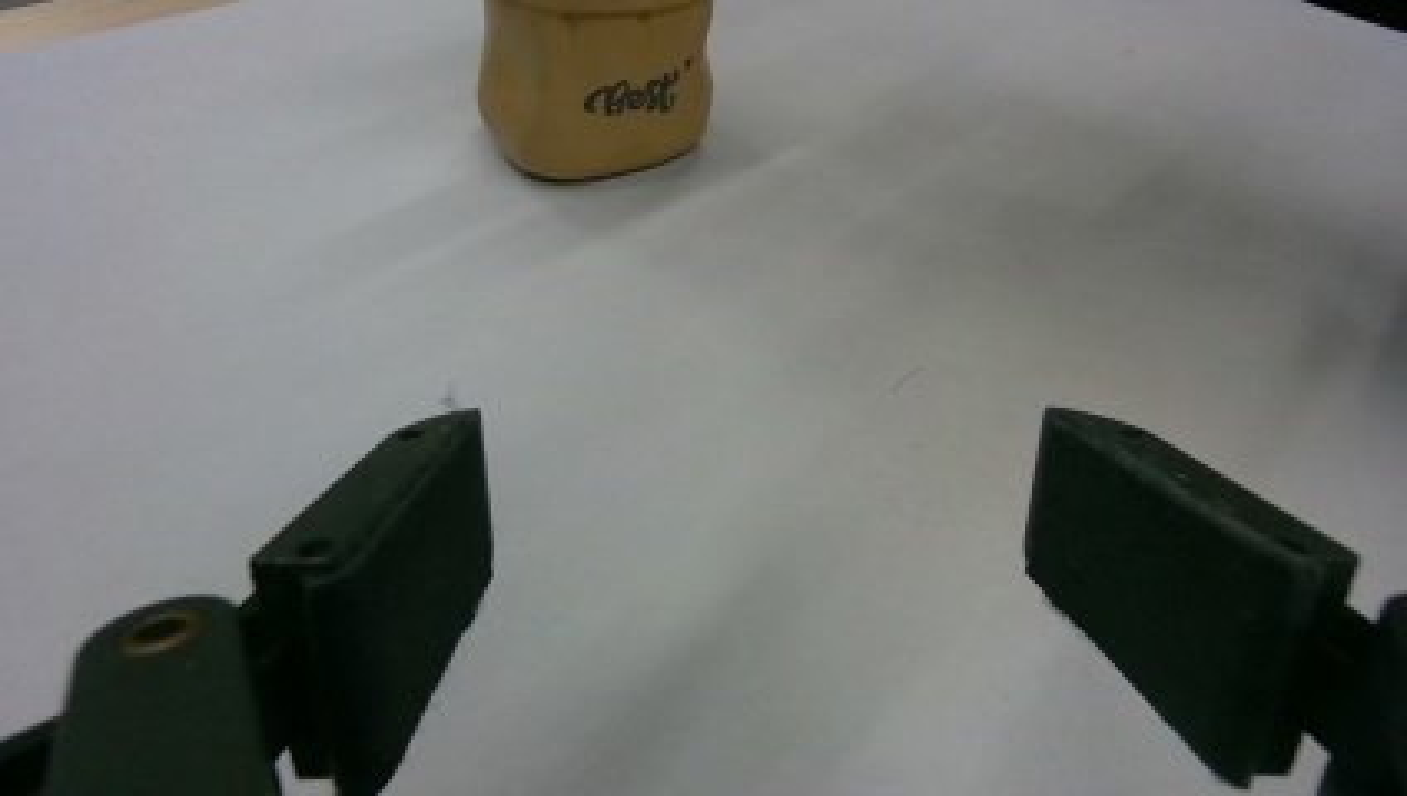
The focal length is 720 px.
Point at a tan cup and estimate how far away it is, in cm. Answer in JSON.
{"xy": [592, 74], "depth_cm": 22.5}
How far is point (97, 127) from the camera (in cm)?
25.8
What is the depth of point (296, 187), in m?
0.245
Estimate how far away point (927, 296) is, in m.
0.234
